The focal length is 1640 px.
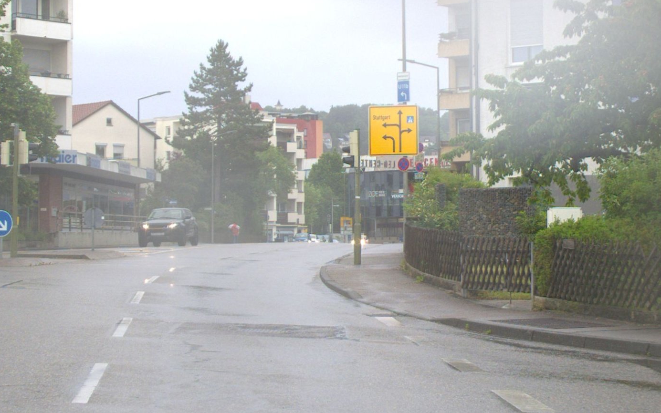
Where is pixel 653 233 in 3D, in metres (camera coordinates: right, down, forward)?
(4.29, 0.36, 21.75)

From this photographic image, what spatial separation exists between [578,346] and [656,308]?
205 cm

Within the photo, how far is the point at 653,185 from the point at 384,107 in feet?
89.5

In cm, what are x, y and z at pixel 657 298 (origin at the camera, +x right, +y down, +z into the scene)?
(394, 110, 1975)

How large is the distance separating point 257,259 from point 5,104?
56.0 feet

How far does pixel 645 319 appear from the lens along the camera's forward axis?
19708 millimetres

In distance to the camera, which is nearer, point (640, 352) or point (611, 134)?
point (640, 352)

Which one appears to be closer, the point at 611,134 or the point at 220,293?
the point at 220,293

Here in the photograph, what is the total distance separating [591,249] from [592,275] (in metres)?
0.35

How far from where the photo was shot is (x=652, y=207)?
22238 millimetres

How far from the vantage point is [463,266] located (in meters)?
26.5

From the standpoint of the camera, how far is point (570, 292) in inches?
856

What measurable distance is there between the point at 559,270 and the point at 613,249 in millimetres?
1361

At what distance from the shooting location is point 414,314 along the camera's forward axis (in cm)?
2297

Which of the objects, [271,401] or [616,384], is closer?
[271,401]

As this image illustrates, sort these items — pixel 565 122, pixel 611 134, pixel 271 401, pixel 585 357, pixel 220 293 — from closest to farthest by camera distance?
pixel 271 401, pixel 585 357, pixel 220 293, pixel 565 122, pixel 611 134

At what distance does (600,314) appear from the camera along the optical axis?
2078cm

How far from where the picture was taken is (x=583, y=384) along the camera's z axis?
553 inches

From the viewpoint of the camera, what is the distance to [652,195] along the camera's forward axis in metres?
22.1

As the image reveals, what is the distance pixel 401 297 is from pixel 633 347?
789 centimetres

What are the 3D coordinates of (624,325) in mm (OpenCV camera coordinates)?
(3465, 1404, 19351)

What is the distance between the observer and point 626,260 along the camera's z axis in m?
20.8

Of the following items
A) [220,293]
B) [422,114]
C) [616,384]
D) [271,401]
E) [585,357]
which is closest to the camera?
[271,401]
